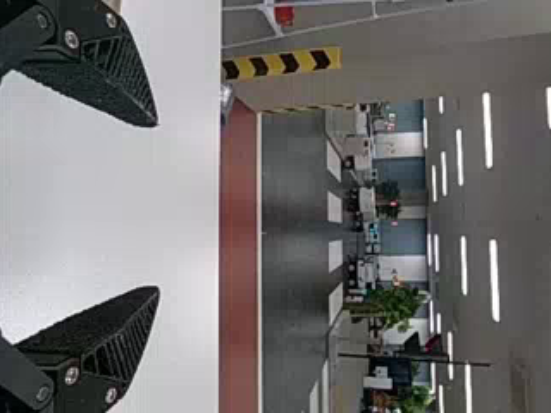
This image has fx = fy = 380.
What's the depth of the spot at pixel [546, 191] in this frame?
Looks like 3.742 meters.
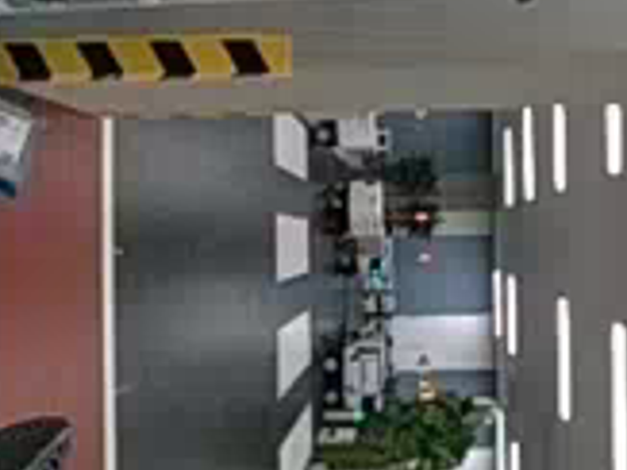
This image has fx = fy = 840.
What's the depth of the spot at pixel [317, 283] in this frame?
Looks like 9.276 meters.
